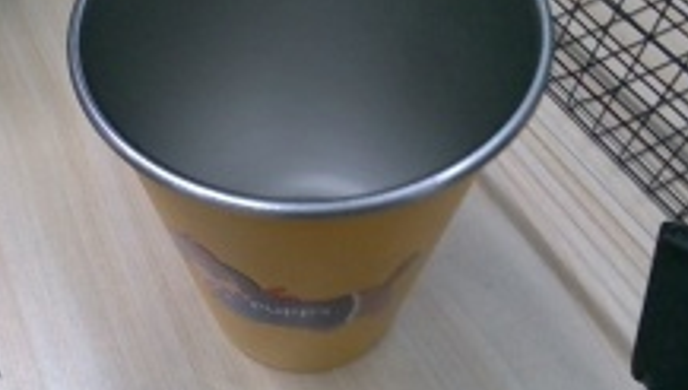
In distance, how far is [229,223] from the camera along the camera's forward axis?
110mm

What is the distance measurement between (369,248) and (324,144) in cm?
8.7

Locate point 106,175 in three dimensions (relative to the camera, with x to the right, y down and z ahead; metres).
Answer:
(-0.085, -0.007, 0.236)

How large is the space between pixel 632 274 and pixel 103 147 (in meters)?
0.181

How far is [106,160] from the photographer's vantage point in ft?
0.787

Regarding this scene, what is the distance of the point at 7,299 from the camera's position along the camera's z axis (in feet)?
0.685

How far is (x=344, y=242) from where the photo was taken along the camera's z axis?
0.382ft

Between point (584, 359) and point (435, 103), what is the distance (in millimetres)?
95

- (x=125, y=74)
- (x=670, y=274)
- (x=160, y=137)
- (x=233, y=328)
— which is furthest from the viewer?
(x=233, y=328)

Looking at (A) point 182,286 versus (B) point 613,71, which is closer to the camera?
(A) point 182,286

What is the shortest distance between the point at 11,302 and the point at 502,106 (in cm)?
16.3

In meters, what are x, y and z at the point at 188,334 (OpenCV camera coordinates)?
(-0.048, 0.043, 0.207)

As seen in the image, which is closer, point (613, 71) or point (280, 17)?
point (280, 17)

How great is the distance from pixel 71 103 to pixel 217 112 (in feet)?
0.332

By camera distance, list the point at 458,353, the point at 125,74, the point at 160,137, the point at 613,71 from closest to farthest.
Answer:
the point at 125,74, the point at 160,137, the point at 458,353, the point at 613,71

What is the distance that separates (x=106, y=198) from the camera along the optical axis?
231 millimetres

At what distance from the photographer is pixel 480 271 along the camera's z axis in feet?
0.739

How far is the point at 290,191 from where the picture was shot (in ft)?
0.722

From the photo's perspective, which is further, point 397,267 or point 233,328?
point 233,328

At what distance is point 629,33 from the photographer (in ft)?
0.935

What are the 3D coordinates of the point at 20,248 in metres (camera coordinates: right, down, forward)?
(-0.108, 0.018, 0.219)

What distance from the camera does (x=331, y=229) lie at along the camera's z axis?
0.363 ft

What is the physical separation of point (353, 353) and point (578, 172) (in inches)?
4.19
